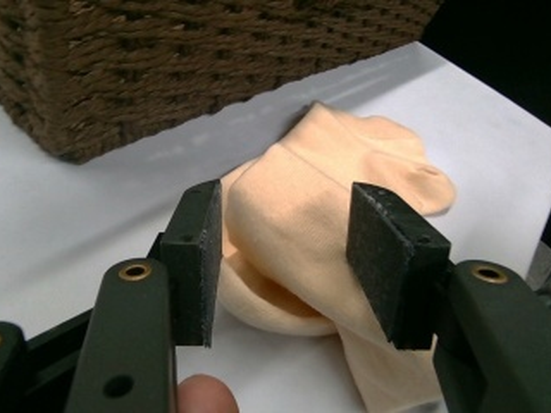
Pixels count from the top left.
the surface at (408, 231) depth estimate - 7.9 cm
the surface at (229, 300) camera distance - 11.0 cm
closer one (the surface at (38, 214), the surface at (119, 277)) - The surface at (119, 277)
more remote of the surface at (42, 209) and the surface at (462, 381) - The surface at (42, 209)
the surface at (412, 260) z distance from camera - 7.4 cm
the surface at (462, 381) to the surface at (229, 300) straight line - 6.3 cm
